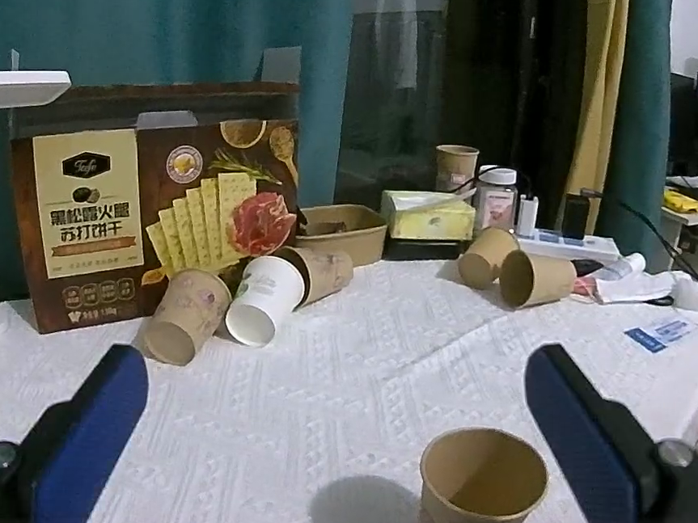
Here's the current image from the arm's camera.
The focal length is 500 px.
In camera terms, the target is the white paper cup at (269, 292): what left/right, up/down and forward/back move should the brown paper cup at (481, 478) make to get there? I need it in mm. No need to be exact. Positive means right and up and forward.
[-158, +83, +233]
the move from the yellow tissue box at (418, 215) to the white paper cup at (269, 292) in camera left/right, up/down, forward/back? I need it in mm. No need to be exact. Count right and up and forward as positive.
[-187, -76, -202]
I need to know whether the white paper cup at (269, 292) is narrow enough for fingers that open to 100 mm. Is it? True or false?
True.
